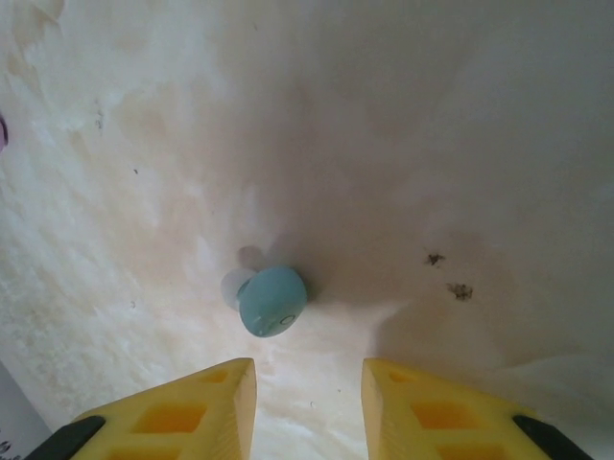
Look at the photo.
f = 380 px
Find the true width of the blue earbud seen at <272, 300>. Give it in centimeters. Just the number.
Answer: 1.8
